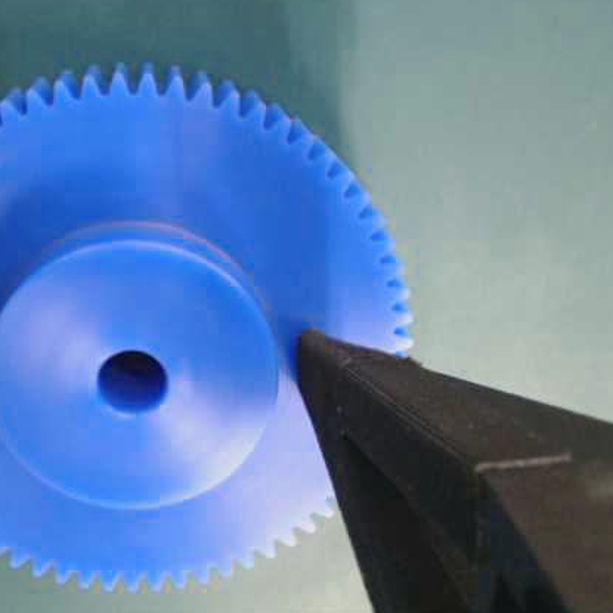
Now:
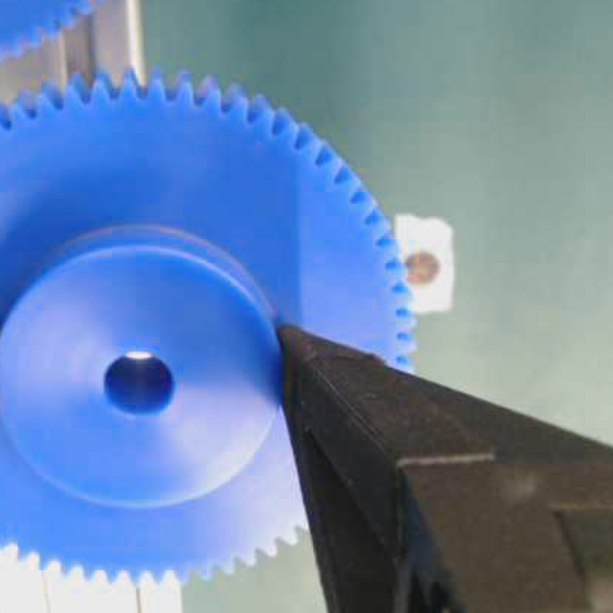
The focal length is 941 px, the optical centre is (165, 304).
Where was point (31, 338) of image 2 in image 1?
moved
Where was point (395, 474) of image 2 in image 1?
on the gripper
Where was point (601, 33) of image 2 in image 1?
out of view
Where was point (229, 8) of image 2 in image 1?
out of view
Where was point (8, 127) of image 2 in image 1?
moved
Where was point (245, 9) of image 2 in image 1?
out of view
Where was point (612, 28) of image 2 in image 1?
out of view
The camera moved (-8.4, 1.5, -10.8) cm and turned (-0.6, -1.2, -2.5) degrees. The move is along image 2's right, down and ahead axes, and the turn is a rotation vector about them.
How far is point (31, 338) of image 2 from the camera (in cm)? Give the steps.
Same point in image 1: it moved, so can't triangulate
Estimated depth ≈ 14.3 cm
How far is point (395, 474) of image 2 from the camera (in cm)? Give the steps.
Same point in image 1: it moves with the camera, so can't triangulate
Estimated depth ≈ 10.0 cm
